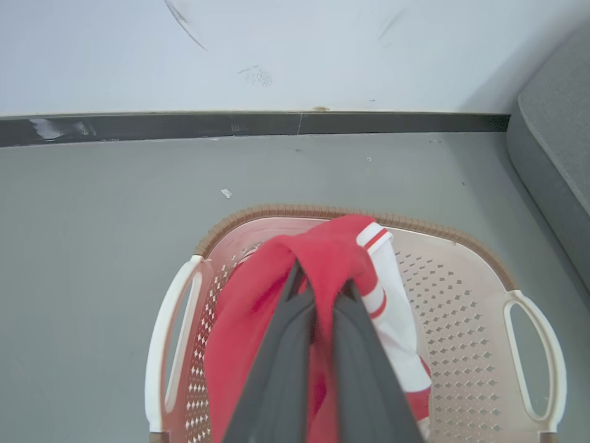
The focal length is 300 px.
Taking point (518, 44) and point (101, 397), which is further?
point (518, 44)

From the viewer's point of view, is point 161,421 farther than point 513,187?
No

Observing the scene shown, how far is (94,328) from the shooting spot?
13.25 inches

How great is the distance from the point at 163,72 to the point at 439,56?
383mm

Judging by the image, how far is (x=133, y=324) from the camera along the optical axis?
343 millimetres

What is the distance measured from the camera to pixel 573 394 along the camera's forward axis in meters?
0.359

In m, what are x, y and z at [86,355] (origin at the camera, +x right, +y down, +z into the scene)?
(-0.212, 0.137, 0.323)

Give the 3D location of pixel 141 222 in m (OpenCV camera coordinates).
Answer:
(-0.195, 0.001, 0.401)

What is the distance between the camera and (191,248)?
0.393 m

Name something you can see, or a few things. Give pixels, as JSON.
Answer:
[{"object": "red clothing", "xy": [326, 252]}]

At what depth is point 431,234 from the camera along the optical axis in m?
0.272

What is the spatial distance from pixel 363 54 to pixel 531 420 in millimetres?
440

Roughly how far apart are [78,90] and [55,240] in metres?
0.185

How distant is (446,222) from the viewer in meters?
0.467

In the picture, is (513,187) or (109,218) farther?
(513,187)

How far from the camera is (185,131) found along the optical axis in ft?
1.535

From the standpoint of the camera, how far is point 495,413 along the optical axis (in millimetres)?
241

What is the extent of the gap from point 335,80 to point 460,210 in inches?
11.62
